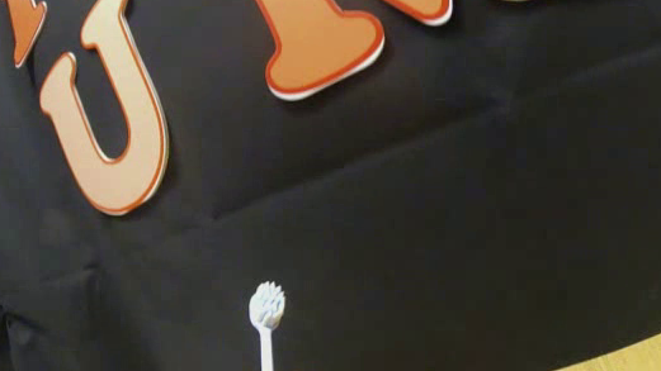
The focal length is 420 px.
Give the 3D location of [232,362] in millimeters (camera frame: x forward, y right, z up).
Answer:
(418, -107, -232)

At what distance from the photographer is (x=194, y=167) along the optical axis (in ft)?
1.306

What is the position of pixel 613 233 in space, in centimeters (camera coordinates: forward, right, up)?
(25.7, 22.1, -3.6)

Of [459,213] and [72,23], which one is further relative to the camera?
[72,23]

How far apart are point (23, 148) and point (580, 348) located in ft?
2.694

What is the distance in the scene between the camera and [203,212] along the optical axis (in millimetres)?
401

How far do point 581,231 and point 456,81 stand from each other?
16.0 centimetres

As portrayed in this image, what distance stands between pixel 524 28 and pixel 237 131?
27.1cm

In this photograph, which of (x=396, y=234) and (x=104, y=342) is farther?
(x=104, y=342)

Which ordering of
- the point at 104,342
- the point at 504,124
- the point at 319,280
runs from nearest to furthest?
the point at 504,124 → the point at 319,280 → the point at 104,342

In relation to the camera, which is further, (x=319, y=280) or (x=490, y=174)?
(x=319, y=280)

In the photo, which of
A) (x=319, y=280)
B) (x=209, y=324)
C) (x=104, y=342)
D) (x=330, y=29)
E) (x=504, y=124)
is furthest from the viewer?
(x=104, y=342)

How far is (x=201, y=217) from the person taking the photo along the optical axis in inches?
15.89

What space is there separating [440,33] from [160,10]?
0.989 feet

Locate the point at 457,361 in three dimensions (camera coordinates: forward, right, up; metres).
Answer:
(0.337, 0.126, -0.183)

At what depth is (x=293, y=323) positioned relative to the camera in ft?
1.248

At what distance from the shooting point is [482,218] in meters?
0.299

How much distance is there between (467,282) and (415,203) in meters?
0.087

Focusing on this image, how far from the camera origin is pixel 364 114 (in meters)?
0.323

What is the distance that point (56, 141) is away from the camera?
1.668 ft

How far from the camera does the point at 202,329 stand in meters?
0.427

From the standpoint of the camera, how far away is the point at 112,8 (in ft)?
1.368

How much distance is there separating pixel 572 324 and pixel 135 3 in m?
0.593
